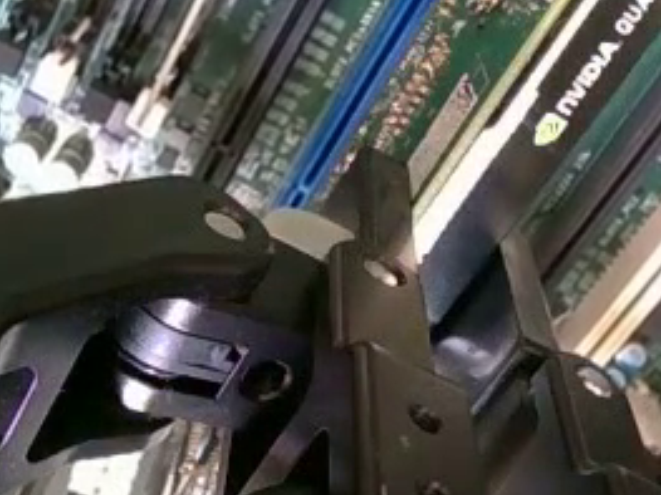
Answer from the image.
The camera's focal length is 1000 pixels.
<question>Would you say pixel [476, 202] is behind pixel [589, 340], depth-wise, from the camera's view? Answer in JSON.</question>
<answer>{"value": false}</answer>
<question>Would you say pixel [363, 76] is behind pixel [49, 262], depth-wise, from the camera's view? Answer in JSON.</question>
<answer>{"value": true}</answer>
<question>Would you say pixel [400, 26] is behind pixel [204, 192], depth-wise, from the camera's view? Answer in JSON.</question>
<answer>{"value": true}</answer>
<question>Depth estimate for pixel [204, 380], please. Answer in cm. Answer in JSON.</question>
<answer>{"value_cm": 11.2}</answer>
